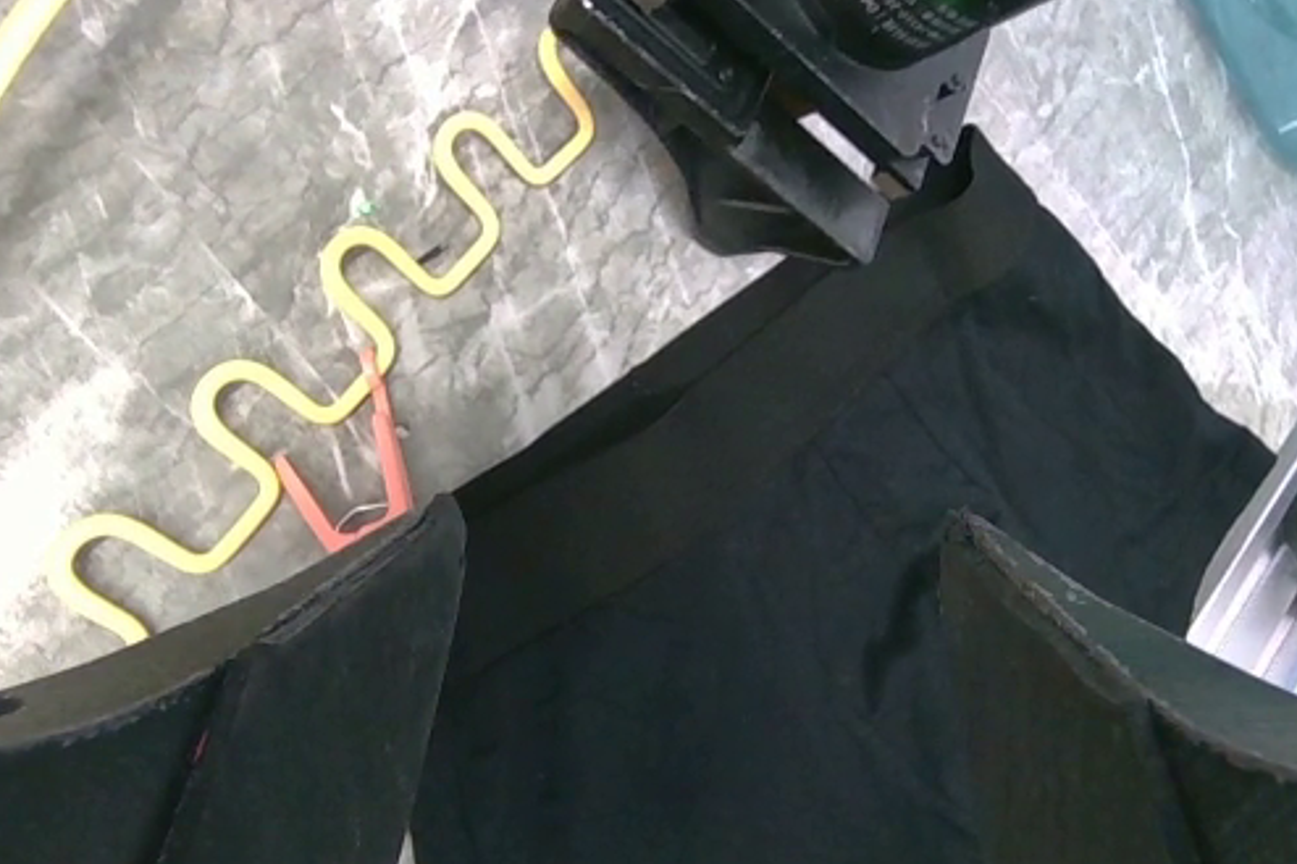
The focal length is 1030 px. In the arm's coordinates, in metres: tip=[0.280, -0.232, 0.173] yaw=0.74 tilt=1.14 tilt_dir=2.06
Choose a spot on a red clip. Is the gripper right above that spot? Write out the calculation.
Red clip: pixel (392, 463)
Where the gripper would land: (453, 571)
Gap right in the image ≈ -0.019 m
Gap up in the image ≈ 0.028 m
Image right, in the arm's axes = (cos(yaw), sin(yaw)) = (cos(0.74), sin(0.74)) = (0.738, 0.674)
Image up, in the arm's axes = (-sin(yaw), cos(yaw)) = (-0.674, 0.738)
Move = gap right · image right + gap up · image up = -0.019 · (0.738, 0.674) + 0.028 · (-0.674, 0.738) = (-0.033, 0.008) m
New position = tip + move = (0.280, -0.232) + (-0.033, 0.008) = (0.247, -0.224) m
Length of the move = √((-0.033)² + 0.008²) = 0.034 m
Lined up (within 0.02 m)? 0.034 ≥ 0.02, so no
